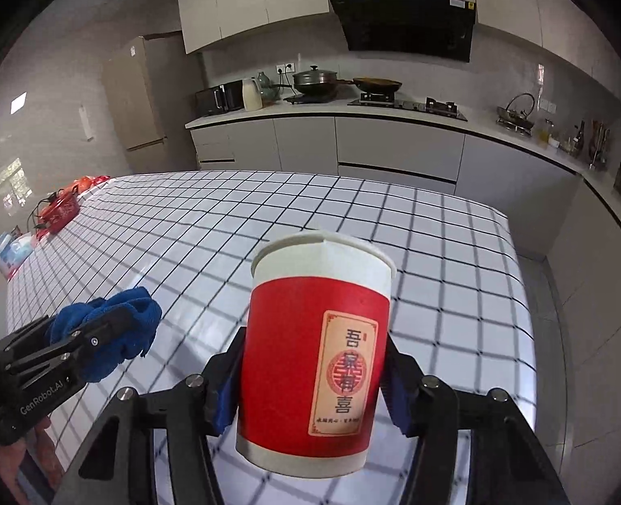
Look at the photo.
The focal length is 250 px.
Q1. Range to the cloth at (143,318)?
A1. Somewhere near 14.9 centimetres.

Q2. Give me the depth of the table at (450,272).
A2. The depth is 24.8 centimetres.

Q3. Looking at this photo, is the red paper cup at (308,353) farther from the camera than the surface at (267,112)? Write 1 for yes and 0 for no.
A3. 0

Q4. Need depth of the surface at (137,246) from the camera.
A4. The camera is 35.5 centimetres from the surface at (137,246).

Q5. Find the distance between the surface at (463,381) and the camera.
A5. Its depth is about 15.8 centimetres.

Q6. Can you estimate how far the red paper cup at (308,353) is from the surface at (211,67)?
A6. Looks like 273.5 centimetres.

